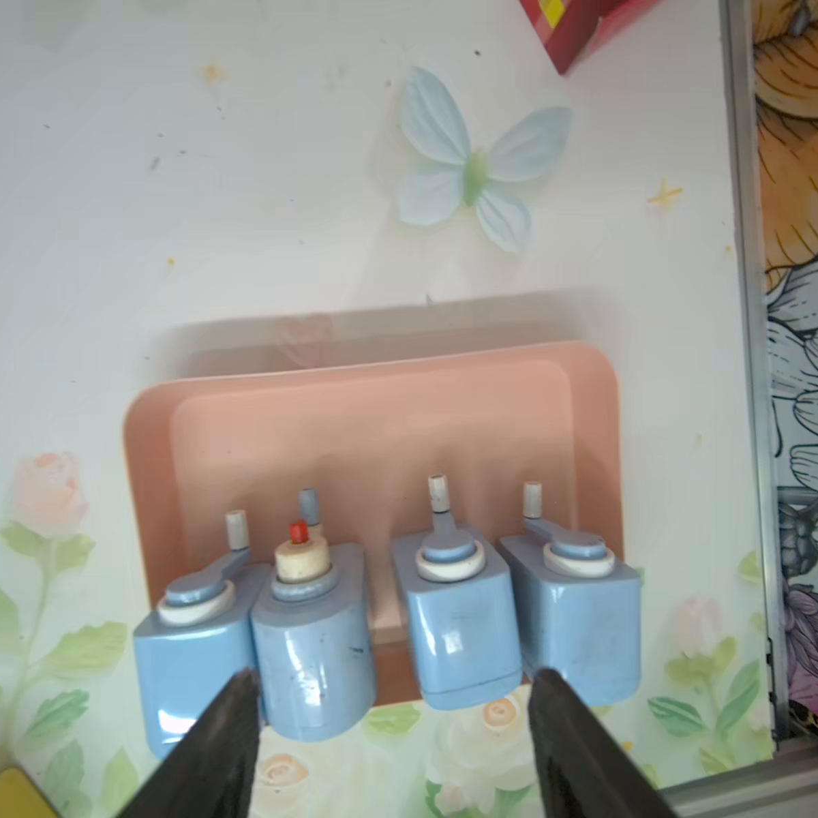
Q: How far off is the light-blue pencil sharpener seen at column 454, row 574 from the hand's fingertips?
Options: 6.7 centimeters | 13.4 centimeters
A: 13.4 centimeters
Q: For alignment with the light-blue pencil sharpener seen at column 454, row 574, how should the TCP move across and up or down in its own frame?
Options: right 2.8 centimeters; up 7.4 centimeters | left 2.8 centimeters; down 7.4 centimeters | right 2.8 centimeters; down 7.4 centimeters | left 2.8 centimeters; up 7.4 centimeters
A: right 2.8 centimeters; down 7.4 centimeters
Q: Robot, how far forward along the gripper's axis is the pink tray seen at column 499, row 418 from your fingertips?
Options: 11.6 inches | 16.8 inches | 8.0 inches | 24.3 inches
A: 8.0 inches
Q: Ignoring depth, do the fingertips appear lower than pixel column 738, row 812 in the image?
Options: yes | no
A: no
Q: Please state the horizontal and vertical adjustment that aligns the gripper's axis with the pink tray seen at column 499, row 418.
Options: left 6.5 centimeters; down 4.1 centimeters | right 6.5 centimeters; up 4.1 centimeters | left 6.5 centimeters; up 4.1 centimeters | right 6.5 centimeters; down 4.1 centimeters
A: right 6.5 centimeters; down 4.1 centimeters
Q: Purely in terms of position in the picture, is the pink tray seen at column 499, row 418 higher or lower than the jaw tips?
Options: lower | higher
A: higher
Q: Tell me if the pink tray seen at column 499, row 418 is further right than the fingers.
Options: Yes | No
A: Yes
